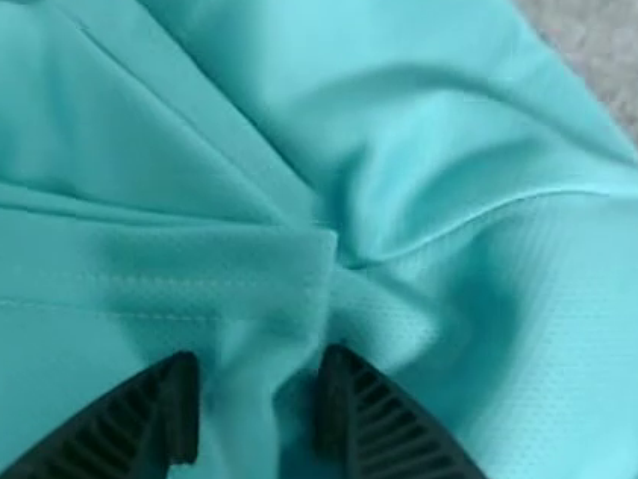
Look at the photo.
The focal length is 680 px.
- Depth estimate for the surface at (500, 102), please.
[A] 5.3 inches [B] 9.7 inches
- A
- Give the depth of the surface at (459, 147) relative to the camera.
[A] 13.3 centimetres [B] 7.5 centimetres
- A
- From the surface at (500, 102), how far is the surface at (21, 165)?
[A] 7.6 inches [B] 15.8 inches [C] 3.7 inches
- C
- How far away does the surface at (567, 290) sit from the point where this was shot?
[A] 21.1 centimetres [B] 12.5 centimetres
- B
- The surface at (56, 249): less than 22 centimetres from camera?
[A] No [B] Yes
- B
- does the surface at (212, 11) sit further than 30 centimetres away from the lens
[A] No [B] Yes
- A
